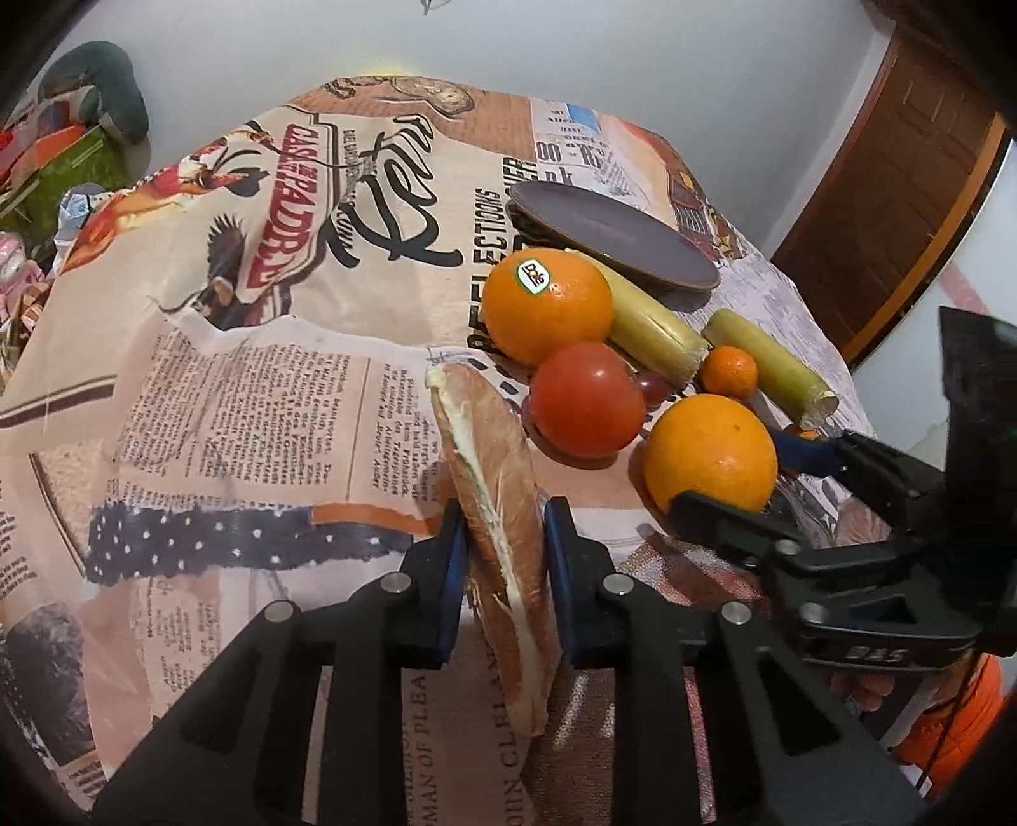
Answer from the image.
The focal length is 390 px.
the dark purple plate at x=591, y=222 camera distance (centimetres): 31.7
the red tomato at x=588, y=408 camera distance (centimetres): 14.7
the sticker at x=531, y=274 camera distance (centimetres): 16.6
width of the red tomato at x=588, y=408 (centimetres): 4.3
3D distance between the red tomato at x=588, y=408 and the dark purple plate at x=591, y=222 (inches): 9.6
